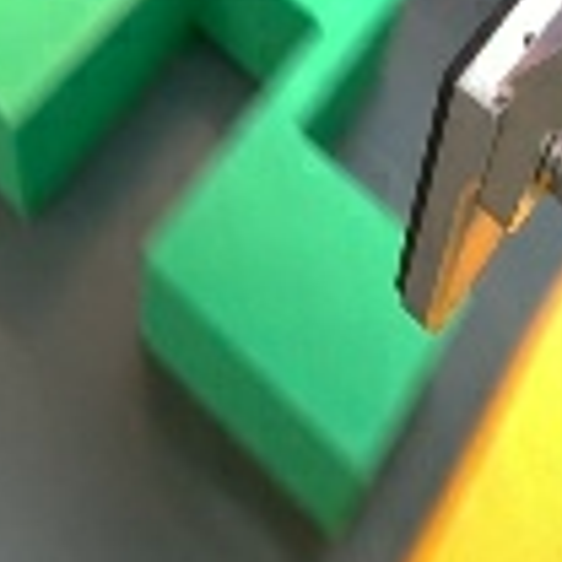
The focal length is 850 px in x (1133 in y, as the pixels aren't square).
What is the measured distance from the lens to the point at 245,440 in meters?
0.203

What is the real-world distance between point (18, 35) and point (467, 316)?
0.129 m

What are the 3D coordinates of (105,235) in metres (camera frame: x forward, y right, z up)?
(0.222, -0.047, 0.009)

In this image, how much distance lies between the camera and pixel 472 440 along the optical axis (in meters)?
0.216

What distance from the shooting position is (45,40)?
20.7cm

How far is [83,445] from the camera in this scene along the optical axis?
0.199 m

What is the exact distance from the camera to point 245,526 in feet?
0.649

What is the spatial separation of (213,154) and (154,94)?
23mm

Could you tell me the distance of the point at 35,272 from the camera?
0.214 meters

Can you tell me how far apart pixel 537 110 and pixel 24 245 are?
0.148 m

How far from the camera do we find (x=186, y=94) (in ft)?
0.805

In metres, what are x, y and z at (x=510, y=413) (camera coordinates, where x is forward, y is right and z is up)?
(0.178, 0.047, -0.020)

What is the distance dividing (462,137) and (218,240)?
85mm

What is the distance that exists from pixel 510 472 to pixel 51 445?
0.103 m

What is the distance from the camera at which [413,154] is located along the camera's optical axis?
249 mm

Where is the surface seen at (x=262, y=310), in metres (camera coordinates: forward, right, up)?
(0.186, -0.005, -0.005)

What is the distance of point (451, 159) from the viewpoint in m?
0.120

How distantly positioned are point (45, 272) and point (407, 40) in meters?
0.125
